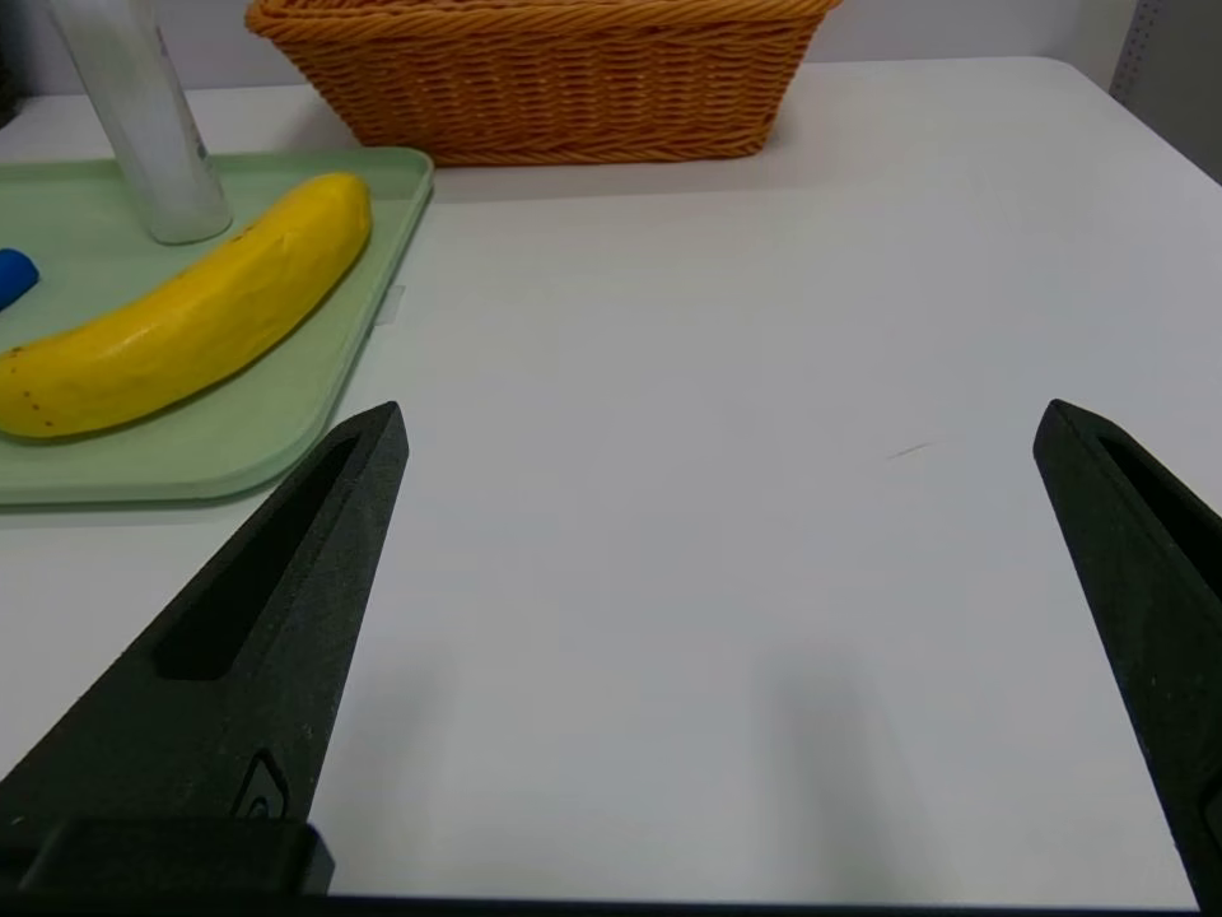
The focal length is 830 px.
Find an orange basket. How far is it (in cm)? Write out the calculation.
Pixel: (545, 78)
Endpoints: (311, 83), (789, 83)
Apparent size = 789 − 311 = 478 px
True size ≈ 23.9 cm
Depth = focal length × true size ÷ apparent size = 830 × 23.9 ÷ 478 = 41.5 cm
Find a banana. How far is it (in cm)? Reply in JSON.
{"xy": [158, 325], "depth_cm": 28.0}
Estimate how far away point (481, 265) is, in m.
0.368
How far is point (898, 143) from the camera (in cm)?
45.3
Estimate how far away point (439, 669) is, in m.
0.216
